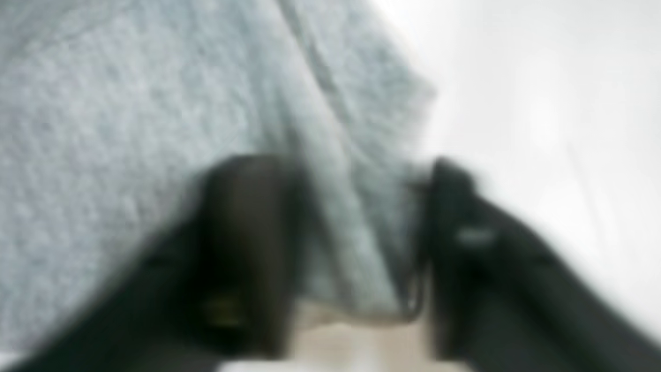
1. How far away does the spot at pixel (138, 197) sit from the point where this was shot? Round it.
0.11 m or so.
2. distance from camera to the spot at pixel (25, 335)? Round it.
It's about 0.12 m away.
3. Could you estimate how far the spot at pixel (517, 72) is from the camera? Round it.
About 0.11 m.
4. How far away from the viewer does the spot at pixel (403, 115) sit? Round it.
Looks like 0.10 m.
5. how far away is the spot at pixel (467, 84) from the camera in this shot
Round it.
Approximately 0.11 m.
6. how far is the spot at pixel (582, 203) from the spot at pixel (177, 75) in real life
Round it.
They're about 0.10 m apart.
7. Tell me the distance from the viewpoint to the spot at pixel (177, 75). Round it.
That's 0.11 m.
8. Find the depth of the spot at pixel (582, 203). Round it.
It's roughly 0.11 m from the lens.
